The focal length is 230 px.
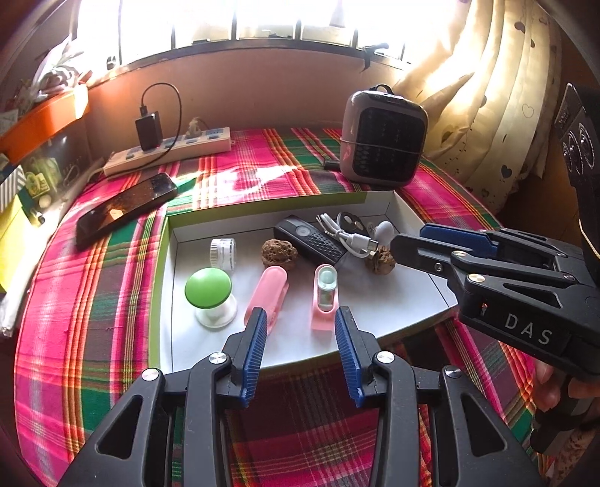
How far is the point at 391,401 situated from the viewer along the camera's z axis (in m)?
0.056

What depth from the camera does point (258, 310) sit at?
115 millimetres

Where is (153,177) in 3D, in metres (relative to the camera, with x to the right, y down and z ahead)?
(-0.219, -0.115, 0.281)

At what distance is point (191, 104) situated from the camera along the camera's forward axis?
15.66 inches

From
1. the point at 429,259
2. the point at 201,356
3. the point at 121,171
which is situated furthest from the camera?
the point at 121,171

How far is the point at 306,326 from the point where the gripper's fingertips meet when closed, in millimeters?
41

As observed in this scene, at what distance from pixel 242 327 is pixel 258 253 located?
2.90 inches

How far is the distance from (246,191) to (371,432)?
0.280m

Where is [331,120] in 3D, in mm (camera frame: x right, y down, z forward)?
(79, -335, 503)

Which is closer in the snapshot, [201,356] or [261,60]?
[201,356]

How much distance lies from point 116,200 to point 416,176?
1.618 feet

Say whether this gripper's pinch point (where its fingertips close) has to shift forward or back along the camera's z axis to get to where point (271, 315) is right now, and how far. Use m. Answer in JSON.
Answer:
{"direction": "forward", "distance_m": 0.019}

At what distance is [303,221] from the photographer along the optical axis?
211 millimetres

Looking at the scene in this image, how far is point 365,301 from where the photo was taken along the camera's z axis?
18.4 centimetres

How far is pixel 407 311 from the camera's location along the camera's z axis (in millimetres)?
180

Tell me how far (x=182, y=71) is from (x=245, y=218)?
0.436 m

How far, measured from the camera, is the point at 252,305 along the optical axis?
0.491 ft

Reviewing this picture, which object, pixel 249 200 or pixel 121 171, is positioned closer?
pixel 249 200

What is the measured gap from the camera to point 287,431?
11.5 centimetres

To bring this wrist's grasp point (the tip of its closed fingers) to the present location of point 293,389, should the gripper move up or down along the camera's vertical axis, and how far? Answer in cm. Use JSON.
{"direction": "down", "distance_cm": 5.5}

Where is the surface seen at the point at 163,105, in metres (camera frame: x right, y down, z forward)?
(-0.310, -0.339, 0.377)

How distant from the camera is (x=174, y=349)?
0.459 ft

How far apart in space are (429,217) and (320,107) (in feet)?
1.250

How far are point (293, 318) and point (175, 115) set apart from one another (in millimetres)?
519

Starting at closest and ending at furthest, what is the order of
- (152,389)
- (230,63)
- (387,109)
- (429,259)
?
(152,389), (429,259), (387,109), (230,63)

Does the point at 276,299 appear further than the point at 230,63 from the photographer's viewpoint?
No

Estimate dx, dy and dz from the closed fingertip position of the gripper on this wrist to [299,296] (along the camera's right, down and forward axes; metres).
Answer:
(0.000, -0.001, 0.053)
